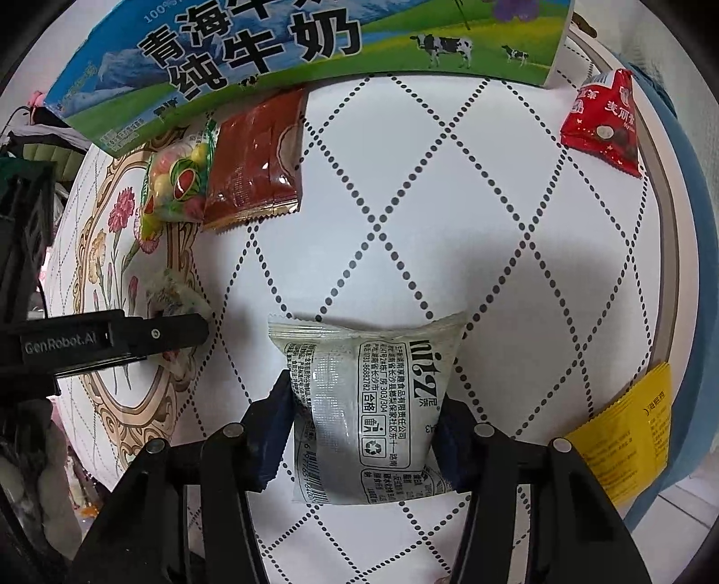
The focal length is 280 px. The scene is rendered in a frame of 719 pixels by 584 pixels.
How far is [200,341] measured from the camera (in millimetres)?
132

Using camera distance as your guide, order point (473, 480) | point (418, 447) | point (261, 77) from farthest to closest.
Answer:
point (261, 77) → point (418, 447) → point (473, 480)

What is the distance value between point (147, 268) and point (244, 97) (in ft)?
0.446

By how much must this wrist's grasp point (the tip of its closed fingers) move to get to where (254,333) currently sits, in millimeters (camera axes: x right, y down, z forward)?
(-53, -22, 2)

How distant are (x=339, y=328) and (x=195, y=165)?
0.136 m

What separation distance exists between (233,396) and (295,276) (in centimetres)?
7.6

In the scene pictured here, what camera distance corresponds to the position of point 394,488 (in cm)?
9.0

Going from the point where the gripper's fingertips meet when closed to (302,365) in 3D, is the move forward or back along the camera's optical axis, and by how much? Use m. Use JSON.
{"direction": "back", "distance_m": 0.025}

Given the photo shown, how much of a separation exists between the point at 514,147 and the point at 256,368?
17.0cm

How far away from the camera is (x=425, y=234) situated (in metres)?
0.109

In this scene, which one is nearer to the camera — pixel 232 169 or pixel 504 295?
pixel 504 295

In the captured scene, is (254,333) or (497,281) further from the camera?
(254,333)

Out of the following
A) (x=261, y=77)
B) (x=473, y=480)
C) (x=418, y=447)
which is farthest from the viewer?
(x=261, y=77)

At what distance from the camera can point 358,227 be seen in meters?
0.116

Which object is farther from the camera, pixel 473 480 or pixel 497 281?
pixel 497 281

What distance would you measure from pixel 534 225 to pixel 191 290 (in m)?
0.184

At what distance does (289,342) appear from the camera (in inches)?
4.52

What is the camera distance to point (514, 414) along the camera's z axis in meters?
0.099

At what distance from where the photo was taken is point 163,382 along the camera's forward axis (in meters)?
0.154

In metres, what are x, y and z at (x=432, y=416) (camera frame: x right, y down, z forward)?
(0.025, 0.038, 0.088)

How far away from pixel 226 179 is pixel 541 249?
0.523ft

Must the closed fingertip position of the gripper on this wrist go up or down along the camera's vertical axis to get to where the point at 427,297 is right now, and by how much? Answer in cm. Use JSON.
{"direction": "up", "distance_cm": 3.9}

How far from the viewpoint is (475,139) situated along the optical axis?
0.354ft

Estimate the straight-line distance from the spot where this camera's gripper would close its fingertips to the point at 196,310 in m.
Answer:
0.100

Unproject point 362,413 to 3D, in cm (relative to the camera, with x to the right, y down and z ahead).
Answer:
(0.2, 3.8, 9.3)

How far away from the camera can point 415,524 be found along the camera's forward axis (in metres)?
0.113

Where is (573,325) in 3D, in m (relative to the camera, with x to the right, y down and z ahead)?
(0.095, 0.009, 0.096)
